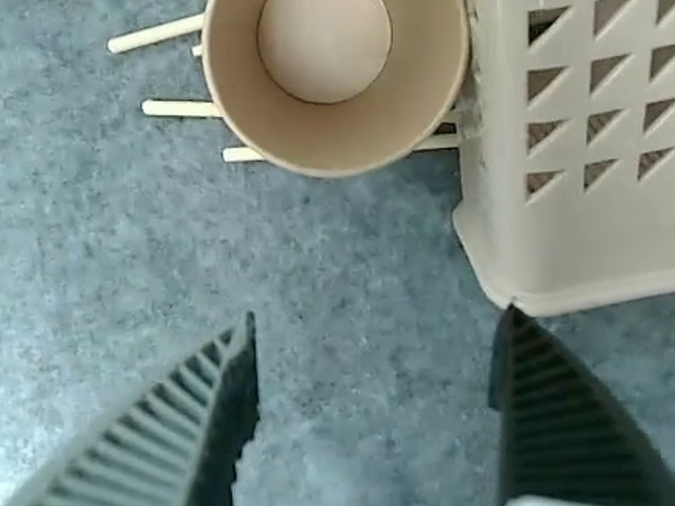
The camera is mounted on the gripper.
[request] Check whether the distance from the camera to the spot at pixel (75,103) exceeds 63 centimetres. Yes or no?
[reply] No
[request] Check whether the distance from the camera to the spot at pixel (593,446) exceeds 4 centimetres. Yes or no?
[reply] Yes
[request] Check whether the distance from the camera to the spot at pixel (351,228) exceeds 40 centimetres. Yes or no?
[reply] No
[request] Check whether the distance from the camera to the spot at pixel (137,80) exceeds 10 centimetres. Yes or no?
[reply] Yes
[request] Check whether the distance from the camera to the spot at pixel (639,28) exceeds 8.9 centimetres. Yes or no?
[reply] Yes
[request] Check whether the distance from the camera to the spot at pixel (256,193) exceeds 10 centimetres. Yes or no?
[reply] Yes
